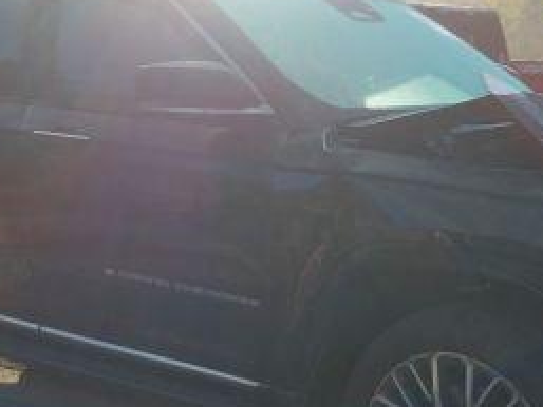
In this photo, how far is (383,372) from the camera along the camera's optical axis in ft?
10.6

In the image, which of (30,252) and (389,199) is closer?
(389,199)

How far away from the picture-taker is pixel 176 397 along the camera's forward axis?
3.78 metres

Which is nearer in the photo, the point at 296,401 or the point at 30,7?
the point at 296,401

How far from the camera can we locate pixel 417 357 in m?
3.15

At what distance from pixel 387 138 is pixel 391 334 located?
601 millimetres

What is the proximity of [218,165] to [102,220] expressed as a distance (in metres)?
0.58

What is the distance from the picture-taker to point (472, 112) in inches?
126

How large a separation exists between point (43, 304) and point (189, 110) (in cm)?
112

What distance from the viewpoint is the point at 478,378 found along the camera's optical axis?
304 centimetres

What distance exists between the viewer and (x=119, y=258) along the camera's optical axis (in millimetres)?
3888

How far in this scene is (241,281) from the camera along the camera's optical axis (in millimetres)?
3545

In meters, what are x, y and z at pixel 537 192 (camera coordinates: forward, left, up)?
(2.94, -0.74, 0.03)

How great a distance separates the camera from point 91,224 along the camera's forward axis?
3984mm

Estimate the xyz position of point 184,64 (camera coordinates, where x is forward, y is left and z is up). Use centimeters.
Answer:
(351, 27, 44)

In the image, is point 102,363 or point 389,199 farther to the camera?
point 102,363

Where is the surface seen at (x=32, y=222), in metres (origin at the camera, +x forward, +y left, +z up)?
(4.21, 0.92, -0.08)

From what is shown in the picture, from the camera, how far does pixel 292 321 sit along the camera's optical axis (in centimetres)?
343

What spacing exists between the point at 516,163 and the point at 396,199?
38cm

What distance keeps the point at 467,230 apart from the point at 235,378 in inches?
40.9

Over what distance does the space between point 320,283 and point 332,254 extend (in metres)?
0.11
